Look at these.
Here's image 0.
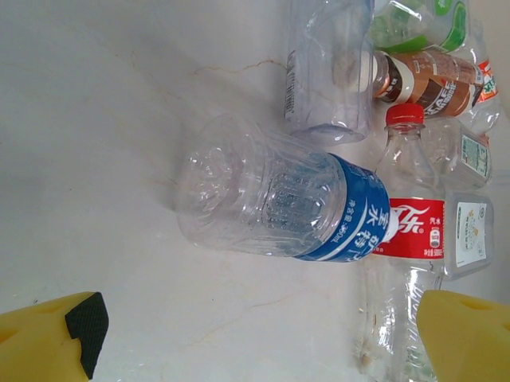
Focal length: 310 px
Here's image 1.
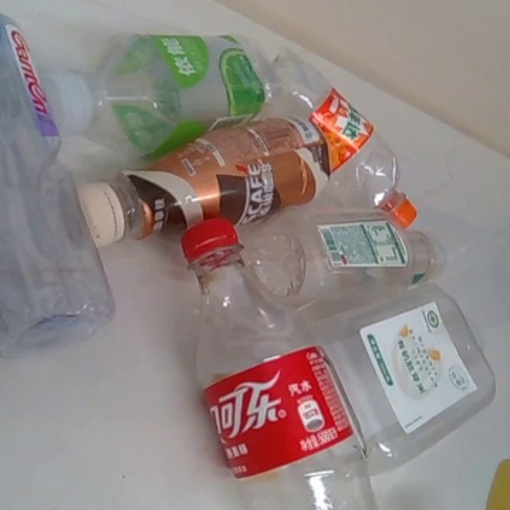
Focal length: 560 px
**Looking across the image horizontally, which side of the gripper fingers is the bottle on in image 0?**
right

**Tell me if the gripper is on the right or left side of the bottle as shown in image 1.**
right

